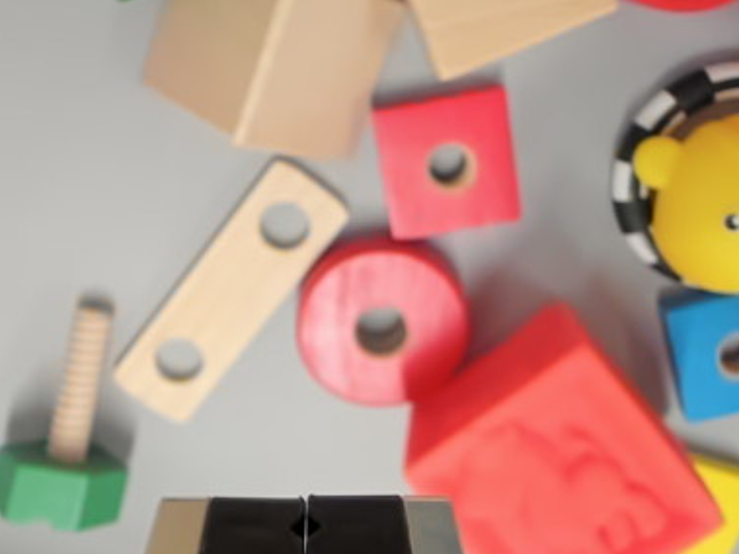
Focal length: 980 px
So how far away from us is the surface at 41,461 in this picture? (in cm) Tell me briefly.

From the lens, the surface at 41,461 is about 26.4 centimetres away.

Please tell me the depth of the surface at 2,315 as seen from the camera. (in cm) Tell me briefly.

The surface at 2,315 sits 27.7 centimetres from the camera.

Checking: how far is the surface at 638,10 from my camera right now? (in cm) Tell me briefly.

The surface at 638,10 sits 25.5 centimetres from the camera.

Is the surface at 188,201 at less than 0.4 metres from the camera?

yes

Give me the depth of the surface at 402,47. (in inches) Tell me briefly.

The depth of the surface at 402,47 is 10.1 inches.

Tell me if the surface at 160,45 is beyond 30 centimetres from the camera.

no

